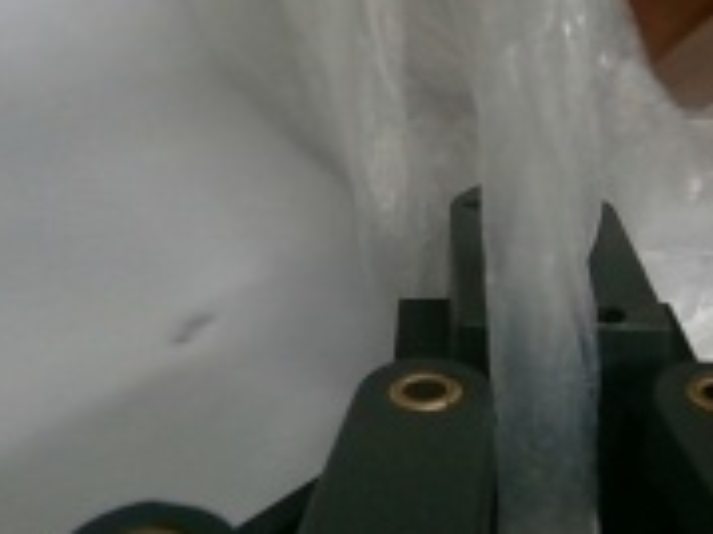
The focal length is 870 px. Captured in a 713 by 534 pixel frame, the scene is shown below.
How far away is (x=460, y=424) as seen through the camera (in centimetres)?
6.8

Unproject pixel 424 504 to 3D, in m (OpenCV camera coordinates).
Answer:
(0.005, 0.016, 0.060)

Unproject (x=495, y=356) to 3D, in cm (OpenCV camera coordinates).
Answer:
(1.3, 0.8, 8.0)

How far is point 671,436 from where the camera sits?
0.212ft

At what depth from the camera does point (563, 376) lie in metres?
0.078

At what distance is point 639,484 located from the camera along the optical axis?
0.252 ft

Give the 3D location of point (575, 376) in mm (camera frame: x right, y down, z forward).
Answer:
(20, 10, 78)

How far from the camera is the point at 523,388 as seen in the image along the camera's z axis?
79 mm

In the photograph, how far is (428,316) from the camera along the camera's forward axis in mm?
89

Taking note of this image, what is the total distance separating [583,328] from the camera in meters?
0.078

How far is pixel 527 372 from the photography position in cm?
7.9

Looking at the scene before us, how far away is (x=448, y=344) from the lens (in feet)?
0.280
